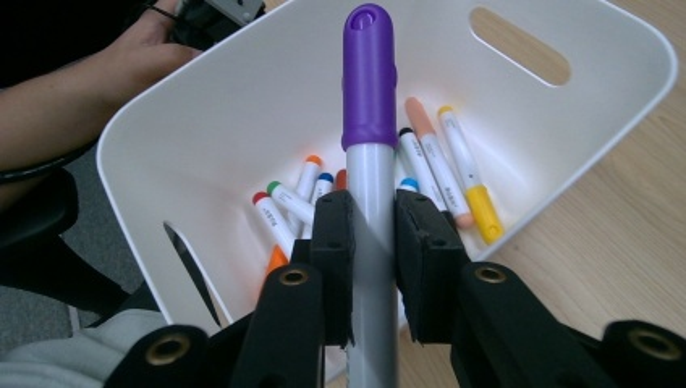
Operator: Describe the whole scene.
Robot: A black gripper holds a marker above a white plastic bin containing more markers in various colors. The bin is on a light wood-look surface, and part of a person's arm is visible at the upper left. A gray floor can be seen at the lower left.
Operator: Would the purple-capped white marker seen at (x=369, y=122) be more than 20 centimeters from the camera in this shot?
Robot: Nope.
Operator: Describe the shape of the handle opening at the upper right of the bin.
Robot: It is an elongated oval slot with rounded ends.
Operator: How far is it from the point at (x=62, y=293) over to the white bin seen at (x=243, y=97)? Tell me briefly.
Robot: The distance is about 42 centimeters.
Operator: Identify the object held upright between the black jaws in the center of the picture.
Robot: It is a marker with a white barrel and a purple cap.
Operator: Farther one, the white bin seen at (x=243, y=97) or the point at (x=576, y=191)? Tell me briefly.
Robot: The point at (x=576, y=191).
